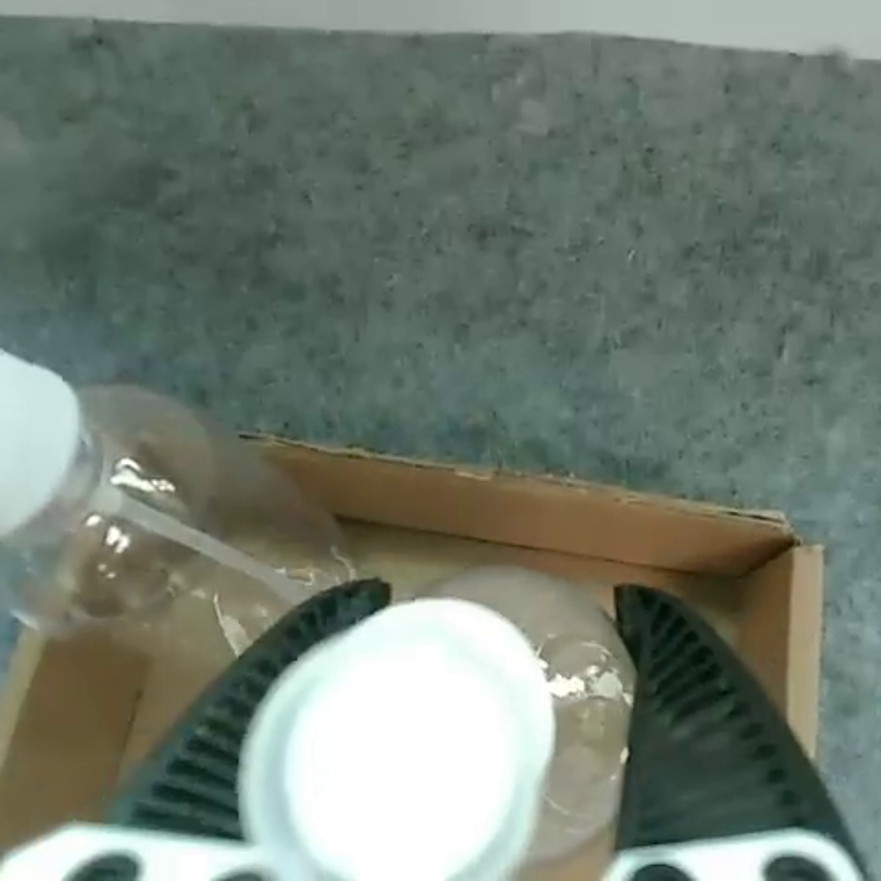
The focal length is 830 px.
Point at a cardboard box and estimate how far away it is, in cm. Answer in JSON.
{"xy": [85, 707], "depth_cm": 17.8}
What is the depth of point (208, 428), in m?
0.128
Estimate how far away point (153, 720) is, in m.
0.195
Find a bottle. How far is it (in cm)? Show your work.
Pixel: (118, 503)
Opposite edges: (71, 631), (151, 394)
Apparent size = sqrt((151 - 71)^2 + (631 - 394)^2) = 250 px
Real size ≈ 3.7 cm
Distance = focal length * real size / apparent size = 830 * 3.7 / 250 = 12.3 cm
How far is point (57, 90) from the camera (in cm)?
26.1
